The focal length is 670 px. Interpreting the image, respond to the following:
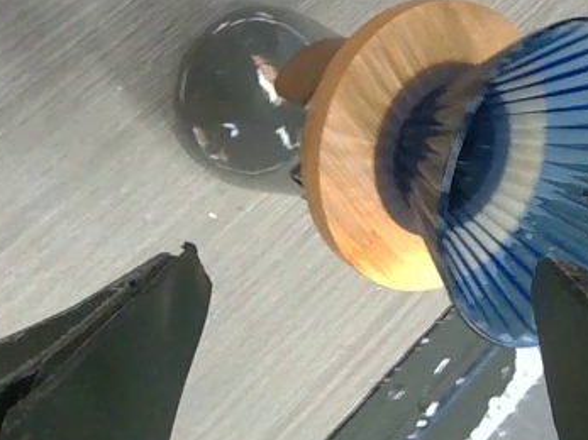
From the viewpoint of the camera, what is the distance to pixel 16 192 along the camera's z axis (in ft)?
0.978

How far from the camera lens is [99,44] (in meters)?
0.295

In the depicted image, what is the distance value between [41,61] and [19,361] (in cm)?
22.5

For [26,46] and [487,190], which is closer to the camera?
[487,190]

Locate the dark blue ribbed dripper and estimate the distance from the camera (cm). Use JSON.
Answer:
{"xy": [568, 185], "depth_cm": 21.6}

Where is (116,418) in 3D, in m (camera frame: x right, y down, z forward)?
(-0.026, 0.030, 0.106)

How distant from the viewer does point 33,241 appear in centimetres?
30.7

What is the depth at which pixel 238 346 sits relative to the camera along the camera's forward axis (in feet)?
1.233

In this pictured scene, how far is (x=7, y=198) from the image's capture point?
29.7 centimetres

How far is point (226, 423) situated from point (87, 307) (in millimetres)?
292

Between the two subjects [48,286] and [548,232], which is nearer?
[548,232]

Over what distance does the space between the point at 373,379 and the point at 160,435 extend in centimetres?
32.3

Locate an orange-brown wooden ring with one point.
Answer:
(356, 168)

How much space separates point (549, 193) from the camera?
0.221 m

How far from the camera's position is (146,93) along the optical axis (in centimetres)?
31.1

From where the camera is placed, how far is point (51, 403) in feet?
0.276

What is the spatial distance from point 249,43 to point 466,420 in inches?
12.83

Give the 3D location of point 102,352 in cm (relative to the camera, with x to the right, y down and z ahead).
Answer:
(-2.7, 1.9, 9.9)

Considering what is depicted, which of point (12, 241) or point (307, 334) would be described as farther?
point (307, 334)
